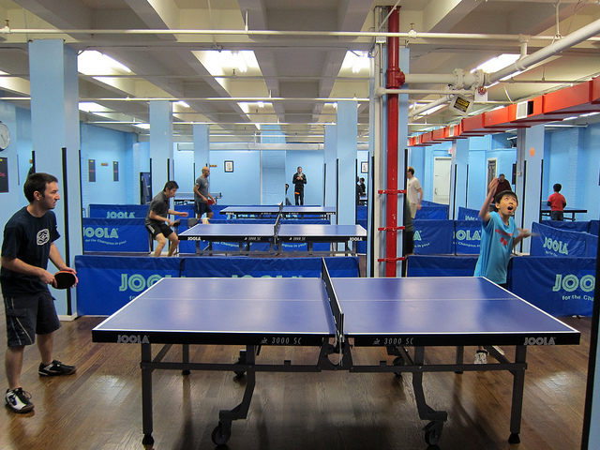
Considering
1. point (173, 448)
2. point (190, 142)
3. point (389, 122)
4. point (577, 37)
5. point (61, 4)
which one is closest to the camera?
point (173, 448)

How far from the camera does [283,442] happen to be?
341 centimetres

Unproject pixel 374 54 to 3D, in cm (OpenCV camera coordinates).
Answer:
(107, -245, 670)

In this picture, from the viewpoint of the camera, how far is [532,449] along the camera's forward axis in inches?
131

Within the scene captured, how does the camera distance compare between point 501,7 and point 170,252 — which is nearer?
point 501,7

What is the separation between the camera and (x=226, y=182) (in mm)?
24391

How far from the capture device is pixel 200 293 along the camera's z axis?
12.6 ft

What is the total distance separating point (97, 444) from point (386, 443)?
6.84ft

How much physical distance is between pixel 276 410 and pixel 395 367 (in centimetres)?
125

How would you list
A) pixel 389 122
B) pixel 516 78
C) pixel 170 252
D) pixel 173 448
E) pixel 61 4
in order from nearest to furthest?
pixel 173 448, pixel 61 4, pixel 389 122, pixel 170 252, pixel 516 78

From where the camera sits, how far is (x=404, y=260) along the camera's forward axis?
703 centimetres

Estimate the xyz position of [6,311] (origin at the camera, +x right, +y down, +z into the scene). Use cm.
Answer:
(-237, 70, 375)

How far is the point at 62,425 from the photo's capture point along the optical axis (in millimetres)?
3598

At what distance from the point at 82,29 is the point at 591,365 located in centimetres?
666

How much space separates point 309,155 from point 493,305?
2185 cm

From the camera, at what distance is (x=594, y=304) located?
1984 millimetres

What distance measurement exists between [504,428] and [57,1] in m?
6.59

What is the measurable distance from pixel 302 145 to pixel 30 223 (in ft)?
59.5

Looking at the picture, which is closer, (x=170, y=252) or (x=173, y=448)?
(x=173, y=448)

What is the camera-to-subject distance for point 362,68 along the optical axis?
386 inches

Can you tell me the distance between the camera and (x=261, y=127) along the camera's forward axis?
22844mm

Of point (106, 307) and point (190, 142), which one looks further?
point (190, 142)

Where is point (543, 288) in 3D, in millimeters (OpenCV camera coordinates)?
(3208, 834, 6129)
